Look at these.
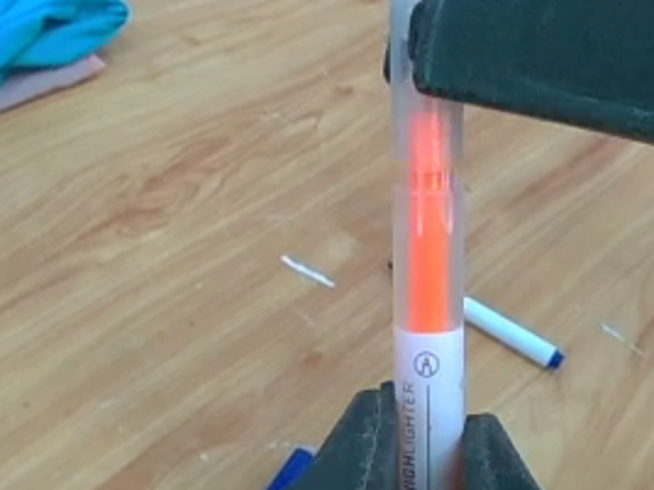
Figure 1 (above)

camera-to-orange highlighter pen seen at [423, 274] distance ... 5.0 in
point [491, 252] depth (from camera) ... 17.8 in
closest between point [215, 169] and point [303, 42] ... Point [215, 169]
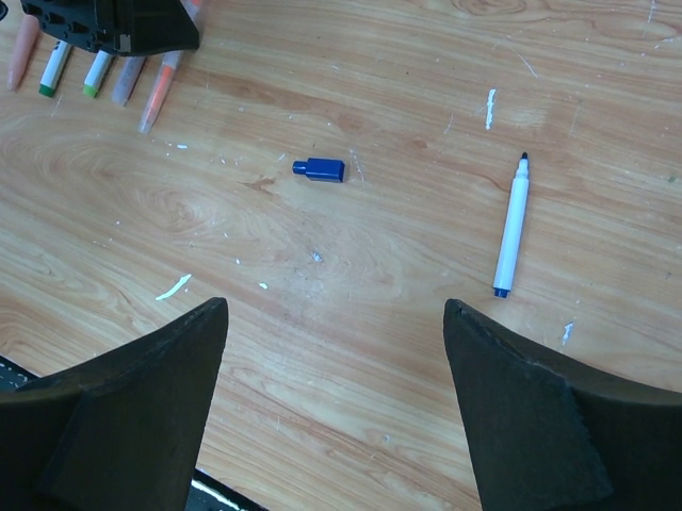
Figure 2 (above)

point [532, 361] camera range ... 3.5 in
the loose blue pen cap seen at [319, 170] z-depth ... 10.6 in
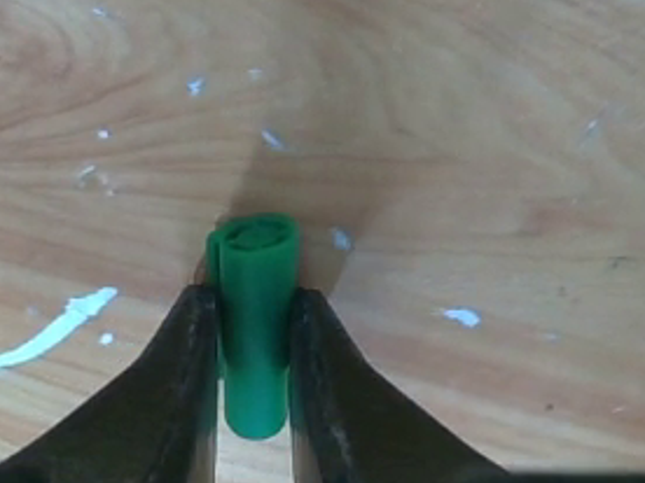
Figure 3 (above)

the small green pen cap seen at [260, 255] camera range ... 5.3 in
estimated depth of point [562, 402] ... 6.6 in
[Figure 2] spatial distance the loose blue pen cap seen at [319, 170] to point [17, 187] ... 10.8 in
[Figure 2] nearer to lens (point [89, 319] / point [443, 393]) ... Point [443, 393]
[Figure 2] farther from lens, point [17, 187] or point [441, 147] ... Point [17, 187]
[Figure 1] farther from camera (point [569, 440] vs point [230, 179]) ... Point [230, 179]
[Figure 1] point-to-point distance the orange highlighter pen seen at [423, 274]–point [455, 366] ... 0.6 in
